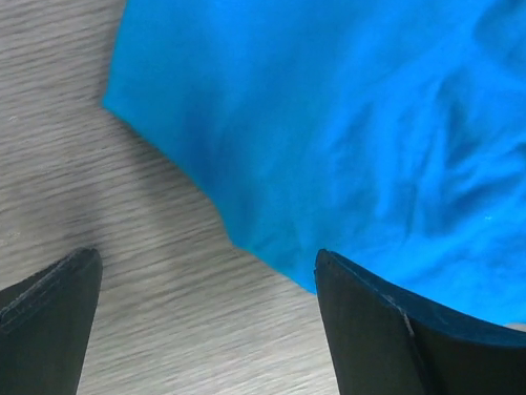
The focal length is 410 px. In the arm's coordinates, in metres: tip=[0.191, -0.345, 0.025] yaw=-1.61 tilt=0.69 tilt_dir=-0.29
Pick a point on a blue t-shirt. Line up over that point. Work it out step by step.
Blue t-shirt: at (352, 94)
Going straight down, the gripper lands at: (201, 252)
Gap right in the image ≈ 0.056 m
Gap up in the image ≈ 0.060 m
Image right, in the arm's axes = (cos(yaw), sin(yaw)) = (cos(-1.61), sin(-1.61)) = (-0.039, -0.999)
Image up, in the arm's axes = (-sin(yaw), cos(yaw)) = (0.999, -0.039)
Move = gap right × image right + gap up × image up = 0.056 × (-0.039, -0.999) + 0.060 × (0.999, -0.039) = (0.058, -0.058) m
Goal = tip + move = (0.191, -0.345) + (0.058, -0.058) = (0.249, -0.403) m
Distance to move = √(0.058² + (-0.058)²) = 0.082 m
Lined up before moving (within 0.02 m)? 0.082 ≥ 0.02, so no
